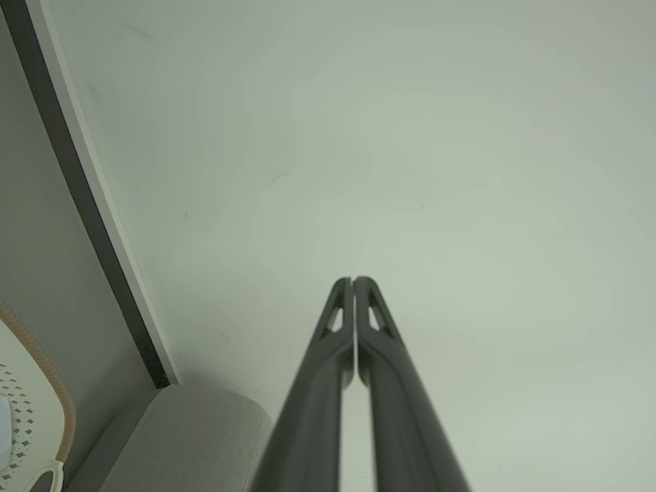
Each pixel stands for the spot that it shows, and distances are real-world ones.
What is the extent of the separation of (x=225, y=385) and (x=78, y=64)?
2.290 ft

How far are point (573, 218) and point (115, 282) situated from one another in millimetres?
873

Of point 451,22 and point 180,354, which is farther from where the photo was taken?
point 180,354

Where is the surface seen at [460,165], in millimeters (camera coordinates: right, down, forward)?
(211, -129, 525)

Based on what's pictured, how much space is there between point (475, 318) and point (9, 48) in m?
0.896

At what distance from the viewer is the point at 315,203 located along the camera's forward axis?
577 millimetres

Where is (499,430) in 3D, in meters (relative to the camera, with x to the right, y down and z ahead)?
(0.452, 0.487, 0.826)

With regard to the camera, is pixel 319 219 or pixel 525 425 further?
pixel 525 425

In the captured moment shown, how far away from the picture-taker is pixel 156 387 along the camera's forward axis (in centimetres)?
82.6

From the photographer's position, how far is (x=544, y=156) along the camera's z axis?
506 mm

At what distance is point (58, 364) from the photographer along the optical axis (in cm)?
56.7

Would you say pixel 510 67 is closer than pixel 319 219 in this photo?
Yes

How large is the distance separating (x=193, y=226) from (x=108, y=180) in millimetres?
157

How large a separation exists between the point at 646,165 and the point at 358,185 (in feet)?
1.514

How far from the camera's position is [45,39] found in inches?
18.93

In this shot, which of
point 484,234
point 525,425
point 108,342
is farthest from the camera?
point 525,425

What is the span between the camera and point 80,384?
0.611 m

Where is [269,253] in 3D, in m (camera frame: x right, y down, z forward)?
(-0.109, 0.014, 0.632)

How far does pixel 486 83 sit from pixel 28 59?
2.202 ft

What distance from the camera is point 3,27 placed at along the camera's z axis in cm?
47.4

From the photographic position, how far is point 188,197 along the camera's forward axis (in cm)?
59.2

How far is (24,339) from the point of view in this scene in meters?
0.361

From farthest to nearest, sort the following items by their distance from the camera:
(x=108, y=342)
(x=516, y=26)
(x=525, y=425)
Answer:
1. (x=525, y=425)
2. (x=108, y=342)
3. (x=516, y=26)
